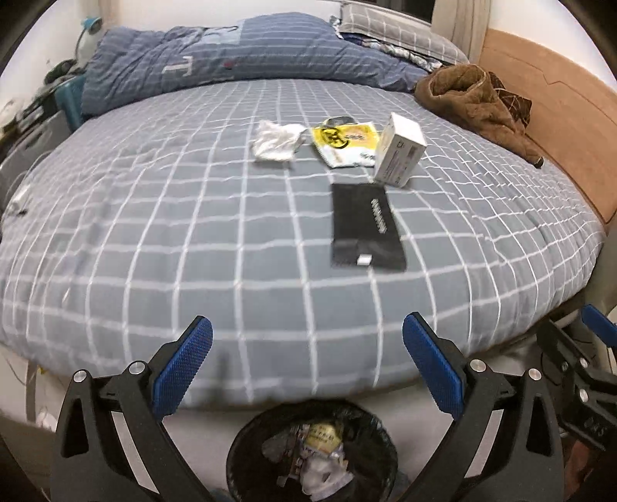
What's the z-distance of the crumpled white tissue at <275, 145> from the camera?
26.6 cm, roughly.
What's the z-distance of the black flat packet at <364, 225> from the camera?
20.0 cm, roughly.
What's the z-distance of the blue duvet at <231, 61> from the camera?
61.8 cm, roughly.
What's the z-distance of the yellow wrapper at <347, 142> from the camera?
30.3 cm, roughly.
